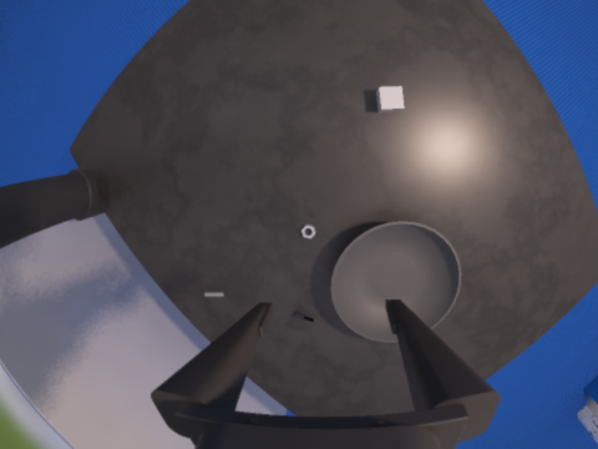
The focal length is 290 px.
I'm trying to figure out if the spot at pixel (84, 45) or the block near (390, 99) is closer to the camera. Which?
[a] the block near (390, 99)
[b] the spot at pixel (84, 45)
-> a
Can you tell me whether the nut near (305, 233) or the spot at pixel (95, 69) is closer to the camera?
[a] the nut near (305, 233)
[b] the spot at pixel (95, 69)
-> a
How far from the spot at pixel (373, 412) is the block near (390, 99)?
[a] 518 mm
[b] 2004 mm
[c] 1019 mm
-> a
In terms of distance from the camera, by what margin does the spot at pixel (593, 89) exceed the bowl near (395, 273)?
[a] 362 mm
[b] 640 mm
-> a
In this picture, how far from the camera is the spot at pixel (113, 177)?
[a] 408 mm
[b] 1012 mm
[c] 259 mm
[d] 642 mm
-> a
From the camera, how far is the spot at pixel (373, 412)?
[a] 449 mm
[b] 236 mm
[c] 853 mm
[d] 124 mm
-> a
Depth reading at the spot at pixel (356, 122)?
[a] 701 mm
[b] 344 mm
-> b
